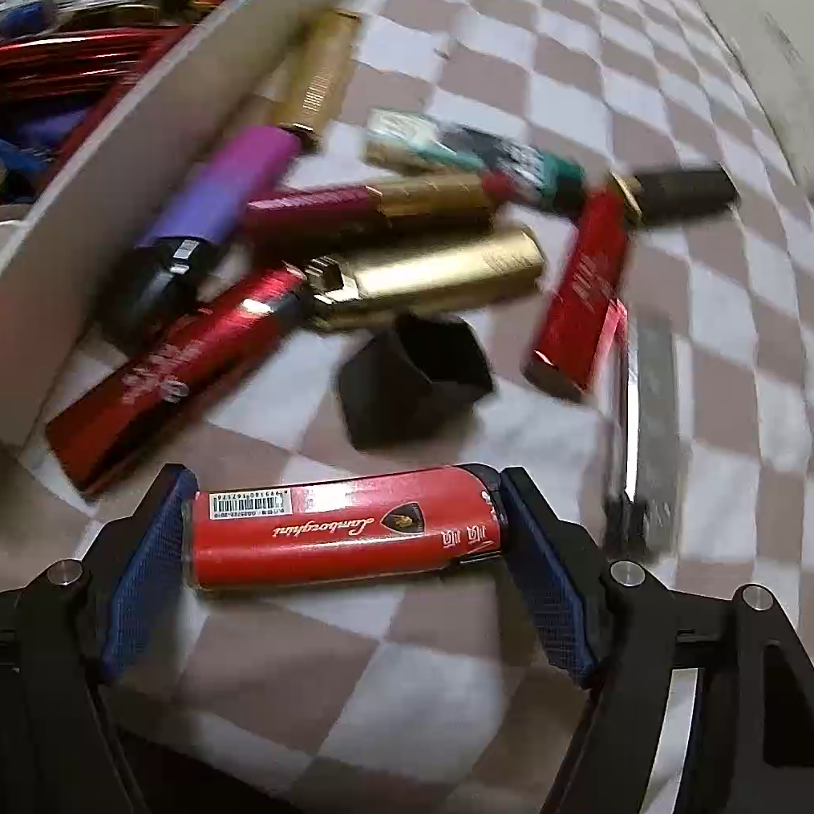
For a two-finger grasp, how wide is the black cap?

approx. 3.9cm

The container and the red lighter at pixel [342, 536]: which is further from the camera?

the container

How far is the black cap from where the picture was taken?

approx. 10.5cm

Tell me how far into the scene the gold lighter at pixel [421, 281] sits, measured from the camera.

approx. 13.6cm

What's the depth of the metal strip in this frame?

approx. 12.6cm

